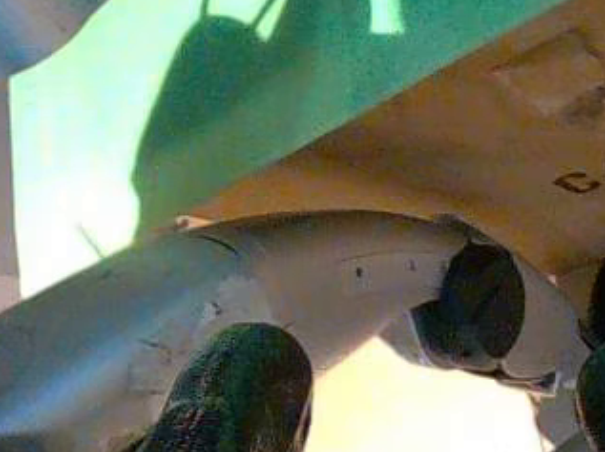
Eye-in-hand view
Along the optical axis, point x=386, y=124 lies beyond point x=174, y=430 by 10 inches.
